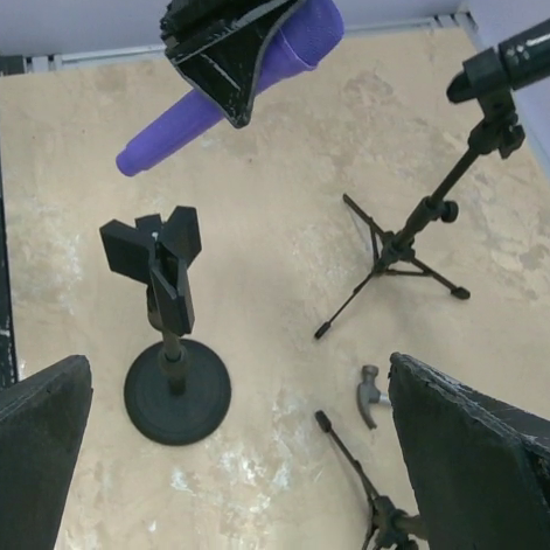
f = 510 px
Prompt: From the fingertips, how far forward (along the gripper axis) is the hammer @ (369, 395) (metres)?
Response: 0.192

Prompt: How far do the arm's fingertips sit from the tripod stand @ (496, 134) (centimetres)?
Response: 30.6

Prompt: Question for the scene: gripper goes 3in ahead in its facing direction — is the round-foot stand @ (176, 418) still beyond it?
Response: Yes

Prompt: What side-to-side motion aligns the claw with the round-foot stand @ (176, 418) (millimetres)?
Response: 68 left

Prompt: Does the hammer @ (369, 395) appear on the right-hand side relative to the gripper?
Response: Yes

